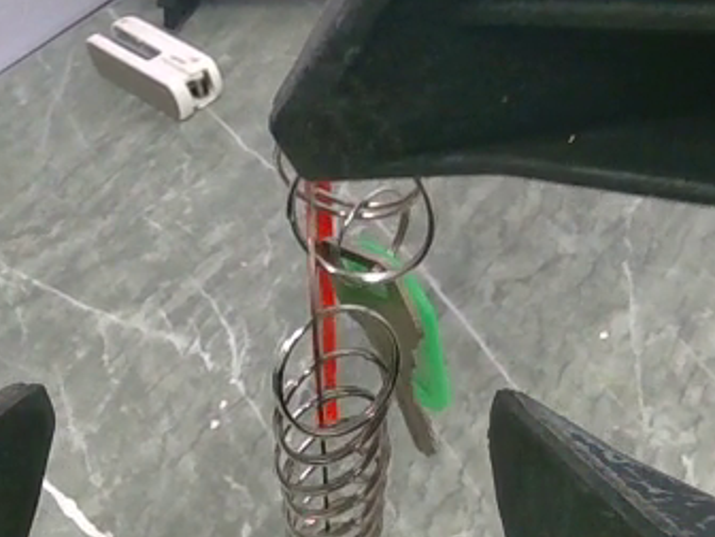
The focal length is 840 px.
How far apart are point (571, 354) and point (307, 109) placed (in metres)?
0.298

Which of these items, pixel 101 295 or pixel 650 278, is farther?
pixel 101 295

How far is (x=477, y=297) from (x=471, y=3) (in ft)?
1.066

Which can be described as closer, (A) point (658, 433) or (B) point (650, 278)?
(A) point (658, 433)

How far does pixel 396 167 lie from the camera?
0.106 metres

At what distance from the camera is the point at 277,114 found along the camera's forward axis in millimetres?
106

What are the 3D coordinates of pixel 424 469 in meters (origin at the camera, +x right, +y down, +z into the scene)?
(0.028, 0.083, 0.344)

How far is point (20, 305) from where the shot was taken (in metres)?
0.434

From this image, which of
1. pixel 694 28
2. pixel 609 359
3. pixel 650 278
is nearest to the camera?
pixel 694 28

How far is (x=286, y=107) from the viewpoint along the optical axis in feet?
0.339

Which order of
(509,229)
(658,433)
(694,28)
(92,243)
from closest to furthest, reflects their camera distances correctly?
(694,28), (658,433), (509,229), (92,243)

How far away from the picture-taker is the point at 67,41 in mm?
609

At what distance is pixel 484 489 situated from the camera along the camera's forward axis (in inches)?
13.22

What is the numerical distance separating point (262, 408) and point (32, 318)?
143 millimetres

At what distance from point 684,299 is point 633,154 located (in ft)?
1.049

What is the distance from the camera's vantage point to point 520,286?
0.405 m

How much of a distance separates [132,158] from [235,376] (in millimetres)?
185

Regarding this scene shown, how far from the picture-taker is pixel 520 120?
0.316 feet

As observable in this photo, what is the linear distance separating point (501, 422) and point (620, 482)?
42mm

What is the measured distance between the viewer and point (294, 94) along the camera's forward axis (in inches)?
3.99

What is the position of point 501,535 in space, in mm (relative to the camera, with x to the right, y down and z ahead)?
(55, 103, 322)

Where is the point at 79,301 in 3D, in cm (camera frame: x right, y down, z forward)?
(-14.7, 1.7, 43.1)

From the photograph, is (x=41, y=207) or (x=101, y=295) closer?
(x=101, y=295)
